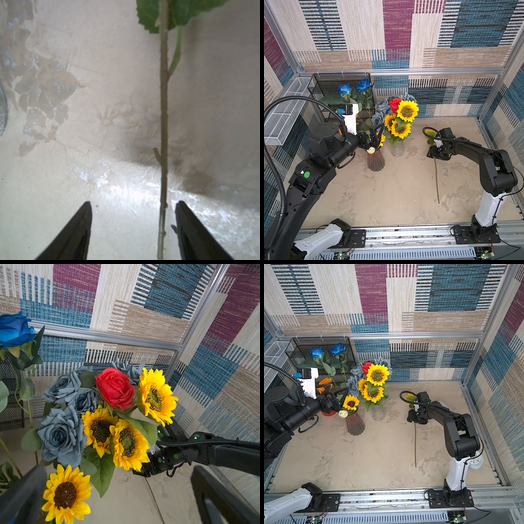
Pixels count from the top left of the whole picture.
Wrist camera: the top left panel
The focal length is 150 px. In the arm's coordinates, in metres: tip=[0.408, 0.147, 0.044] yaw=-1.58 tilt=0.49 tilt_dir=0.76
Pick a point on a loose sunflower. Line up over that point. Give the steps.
Loose sunflower: pixel (164, 112)
Where the gripper would land: (146, 190)
Gap right in the image ≈ 0.013 m
Gap up in the image ≈ 0.060 m
Image right, in the arm's axes = (cos(yaw), sin(yaw)) = (cos(-1.58), sin(-1.58)) = (-0.009, -1.000)
Image up, in the arm's axes = (-sin(yaw), cos(yaw)) = (1.000, -0.009)
Move = gap right × image right + gap up × image up = 0.013 × (-0.009, -1.000) + 0.060 × (1.000, -0.009) = (0.060, -0.014) m
Goal = tip + move = (0.408, 0.147) + (0.060, -0.014) = (0.468, 0.133) m
Distance to move = √(0.060² + (-0.014)²) = 0.062 m
Lined up before the move (within 0.02 m)? 0.062 ≥ 0.02, so no
